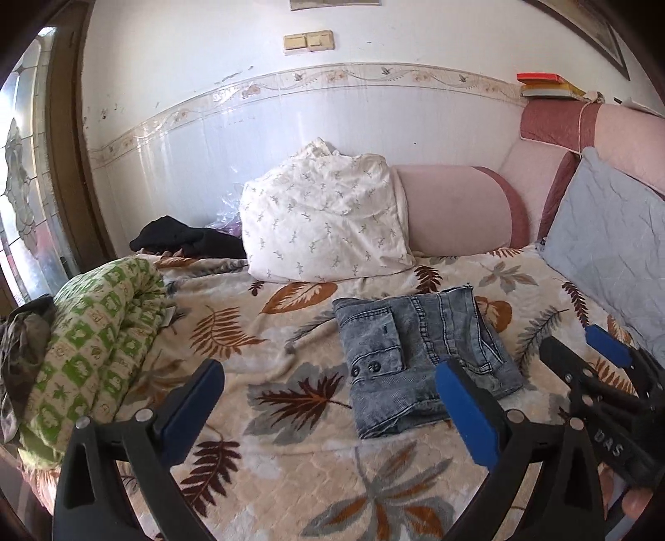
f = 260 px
Need depth of the spot at (424, 125) from the camera. Answer in mm. No need to be exact. Reply in plain English.
=> About 713 mm from the camera.
Camera-wise, the spot at (289, 292) or the spot at (217, 353), which is closer? Reply in plain English.
=> I'd say the spot at (217, 353).
Not the pixel distance, the real one: how far is the spot at (424, 125) from the spot at (217, 353), in mm? No need to be exact. Reply in plain English.
=> Roughly 908 mm in a straight line.
Is the separation between the spot at (424, 431) and the camera under 100 mm?
=> nope
the depth at the spot at (226, 484), in mm? No need to be exact. Reply in plain English.
=> Looks like 203 mm.
Compute the depth of the spot at (181, 191) in camera coordinates. Answer in mm. No need to be exact. Reply in plain English.
=> Its depth is about 846 mm.
Tell me how far into the scene the spot at (128, 162) sits, measured from the camera. Answer in mm. No need to be exact. Reply in plain English.
=> Estimated at 759 mm.
How far off is the spot at (226, 484) from the spot at (424, 431), in mm? No need to be exact. Reply in plain English.
=> The distance is about 236 mm.
